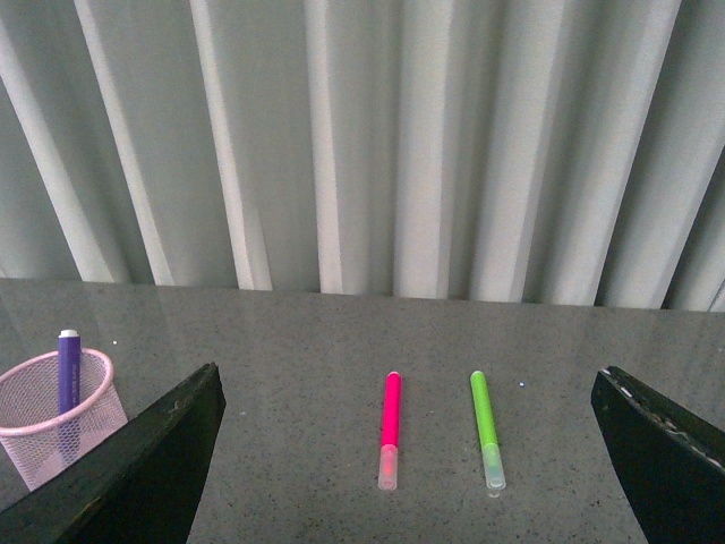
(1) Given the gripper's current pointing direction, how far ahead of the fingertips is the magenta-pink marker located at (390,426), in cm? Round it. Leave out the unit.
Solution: 22
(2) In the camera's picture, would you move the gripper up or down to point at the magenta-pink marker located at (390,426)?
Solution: down
